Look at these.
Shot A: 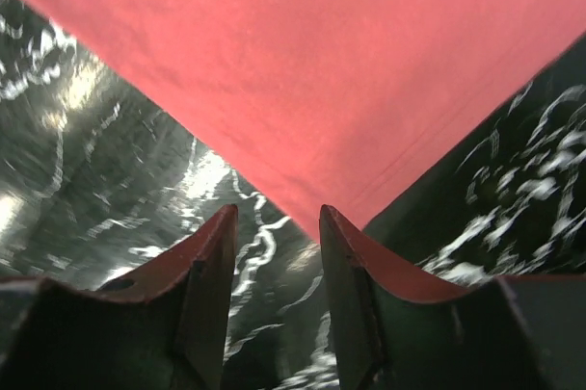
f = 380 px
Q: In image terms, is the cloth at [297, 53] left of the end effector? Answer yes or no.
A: no
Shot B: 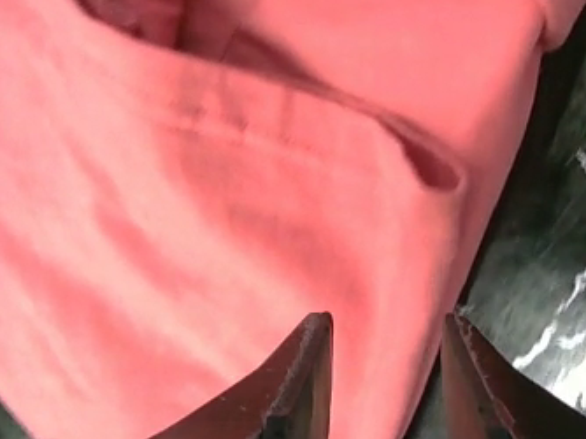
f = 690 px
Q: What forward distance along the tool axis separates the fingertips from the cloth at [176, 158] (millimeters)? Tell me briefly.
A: Around 67 mm to go.
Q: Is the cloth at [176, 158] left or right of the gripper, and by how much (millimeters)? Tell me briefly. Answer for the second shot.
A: Best guess: 62 mm to the left.
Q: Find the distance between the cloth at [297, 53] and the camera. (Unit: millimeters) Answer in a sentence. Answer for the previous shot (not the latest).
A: Its depth is about 221 mm.
